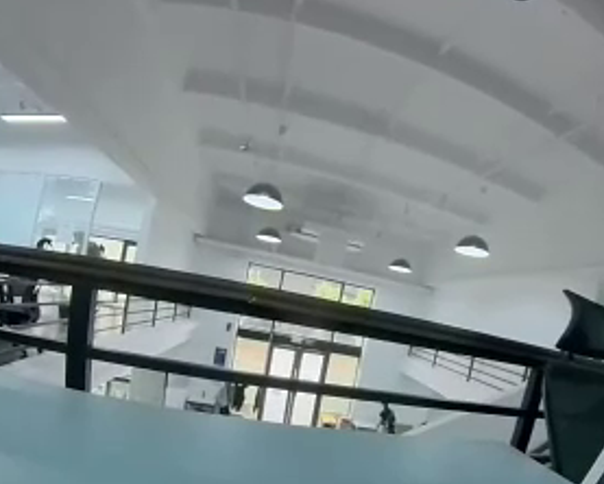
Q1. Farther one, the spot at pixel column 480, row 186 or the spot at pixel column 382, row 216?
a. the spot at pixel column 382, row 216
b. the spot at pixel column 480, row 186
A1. a.

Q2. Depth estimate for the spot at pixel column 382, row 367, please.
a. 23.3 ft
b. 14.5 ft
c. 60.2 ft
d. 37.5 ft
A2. a.

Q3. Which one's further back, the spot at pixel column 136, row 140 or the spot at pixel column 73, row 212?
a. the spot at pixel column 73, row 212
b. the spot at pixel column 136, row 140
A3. a.

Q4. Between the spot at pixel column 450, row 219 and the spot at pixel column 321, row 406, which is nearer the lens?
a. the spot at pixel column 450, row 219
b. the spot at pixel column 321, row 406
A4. a.

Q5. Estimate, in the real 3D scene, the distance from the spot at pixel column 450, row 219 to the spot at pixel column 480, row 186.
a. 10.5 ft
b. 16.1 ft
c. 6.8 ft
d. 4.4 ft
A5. d.

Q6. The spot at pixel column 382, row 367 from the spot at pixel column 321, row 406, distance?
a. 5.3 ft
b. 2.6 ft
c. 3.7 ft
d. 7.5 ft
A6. d.

